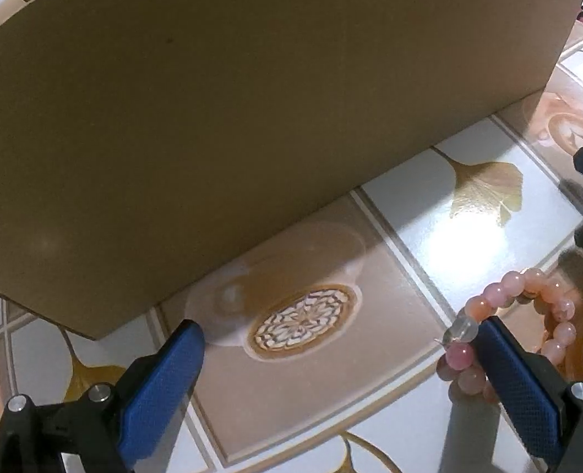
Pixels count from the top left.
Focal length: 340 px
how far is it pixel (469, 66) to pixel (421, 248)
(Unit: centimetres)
roughly 7.7 centimetres
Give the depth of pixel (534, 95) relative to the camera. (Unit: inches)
roughly 6.3 inches
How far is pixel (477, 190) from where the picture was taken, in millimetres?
roughly 135 millimetres
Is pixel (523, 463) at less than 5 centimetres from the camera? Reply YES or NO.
NO
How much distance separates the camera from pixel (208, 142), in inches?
roughly 3.2 inches
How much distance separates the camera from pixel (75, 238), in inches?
roughly 3.1 inches
